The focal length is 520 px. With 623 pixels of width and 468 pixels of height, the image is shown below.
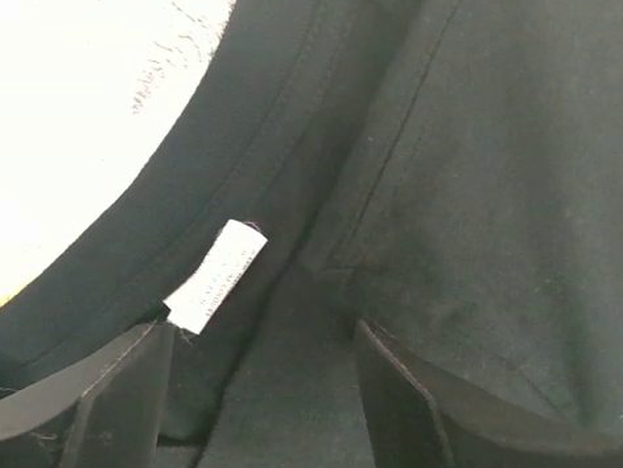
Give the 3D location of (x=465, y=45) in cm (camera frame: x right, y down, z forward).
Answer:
(3.6, -4.5, 13.0)

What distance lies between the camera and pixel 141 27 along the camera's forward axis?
0.120 metres

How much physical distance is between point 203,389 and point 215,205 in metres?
0.055

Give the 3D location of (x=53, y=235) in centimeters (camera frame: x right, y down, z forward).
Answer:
(-6.9, 0.0, 13.3)

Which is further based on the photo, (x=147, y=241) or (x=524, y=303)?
(x=524, y=303)

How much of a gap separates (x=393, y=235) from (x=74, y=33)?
93 mm

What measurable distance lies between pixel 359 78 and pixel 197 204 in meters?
0.050

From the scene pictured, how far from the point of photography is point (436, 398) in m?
0.086

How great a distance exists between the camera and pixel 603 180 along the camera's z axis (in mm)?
146

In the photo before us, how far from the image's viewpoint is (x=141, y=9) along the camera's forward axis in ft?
0.391

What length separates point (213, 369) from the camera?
0.146 metres

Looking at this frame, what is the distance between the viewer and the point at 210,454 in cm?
15.4

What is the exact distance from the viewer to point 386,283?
0.145m

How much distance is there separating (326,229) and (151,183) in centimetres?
4.7

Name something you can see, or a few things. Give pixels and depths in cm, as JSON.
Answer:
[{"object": "small white label", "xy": [219, 278], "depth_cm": 13.6}]

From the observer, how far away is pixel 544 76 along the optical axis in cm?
13.4

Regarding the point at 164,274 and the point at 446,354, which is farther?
the point at 446,354
